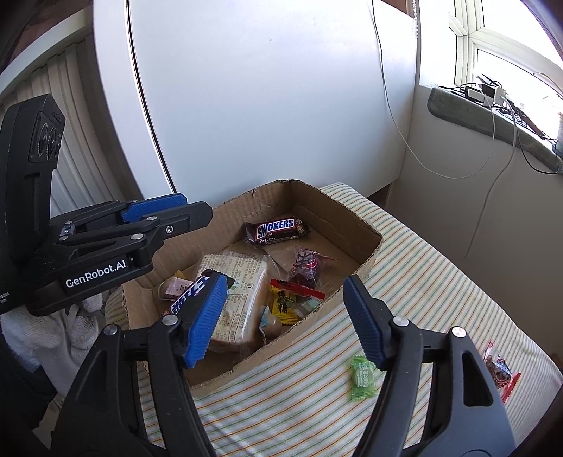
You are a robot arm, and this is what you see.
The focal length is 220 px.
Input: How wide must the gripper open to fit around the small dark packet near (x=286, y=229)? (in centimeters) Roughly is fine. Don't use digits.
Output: Three centimetres
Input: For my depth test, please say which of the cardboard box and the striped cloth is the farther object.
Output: The cardboard box
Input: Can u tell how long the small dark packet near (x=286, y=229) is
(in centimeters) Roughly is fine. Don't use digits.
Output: Eight centimetres
